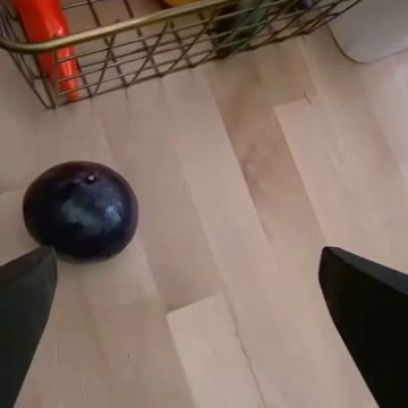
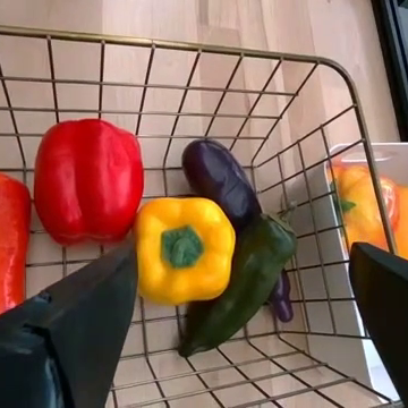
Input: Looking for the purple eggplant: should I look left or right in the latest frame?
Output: right
